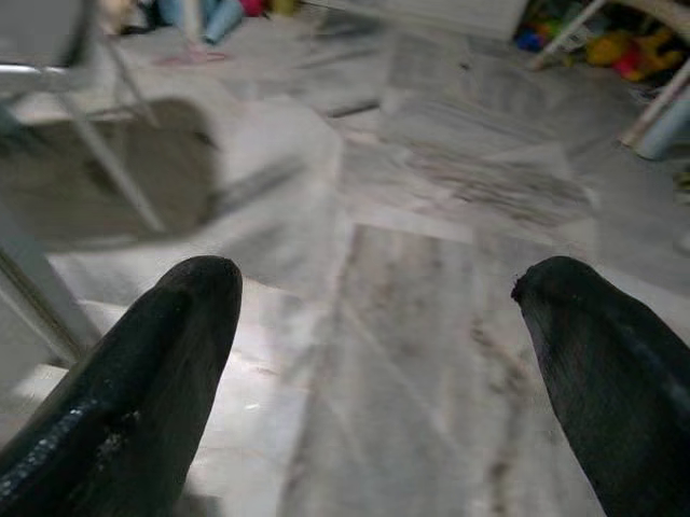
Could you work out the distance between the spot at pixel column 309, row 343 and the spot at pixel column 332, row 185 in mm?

They're about 458 millimetres apart.

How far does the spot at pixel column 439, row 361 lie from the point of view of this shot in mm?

It's 893 millimetres away.

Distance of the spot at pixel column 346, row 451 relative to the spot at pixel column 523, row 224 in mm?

It comes to 751 millimetres.

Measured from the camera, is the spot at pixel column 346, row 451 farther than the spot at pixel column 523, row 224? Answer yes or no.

No.

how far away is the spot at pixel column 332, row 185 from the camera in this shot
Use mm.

It's roughly 1163 millimetres from the lens.

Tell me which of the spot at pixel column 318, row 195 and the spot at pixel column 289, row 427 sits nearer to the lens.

Pretty sure it's the spot at pixel column 289, row 427.

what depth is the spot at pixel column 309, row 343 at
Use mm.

Roughly 879 millimetres.

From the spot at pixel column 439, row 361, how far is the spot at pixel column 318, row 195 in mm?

Just about 509 millimetres.

